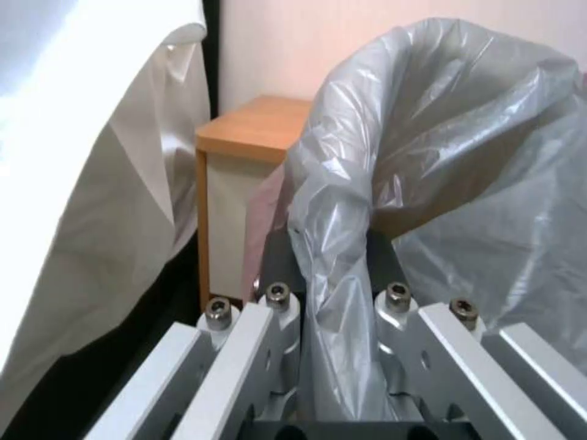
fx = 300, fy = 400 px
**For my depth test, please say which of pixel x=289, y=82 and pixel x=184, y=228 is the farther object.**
Pixel x=289, y=82.

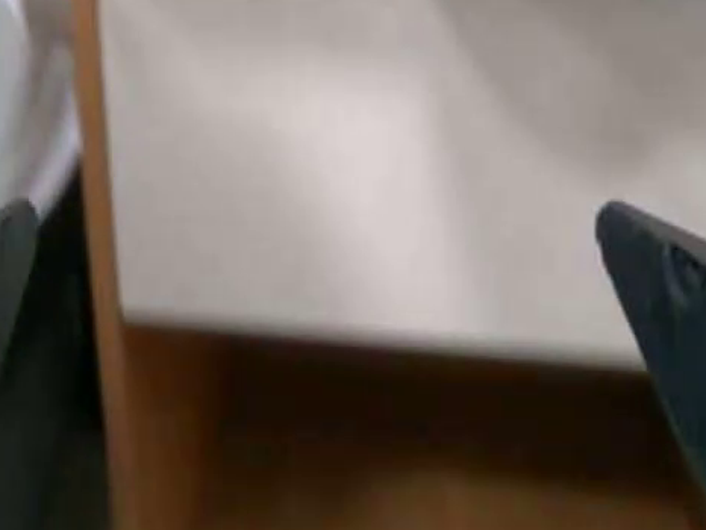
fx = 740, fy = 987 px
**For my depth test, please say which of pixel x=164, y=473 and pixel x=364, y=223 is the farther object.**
Pixel x=164, y=473.

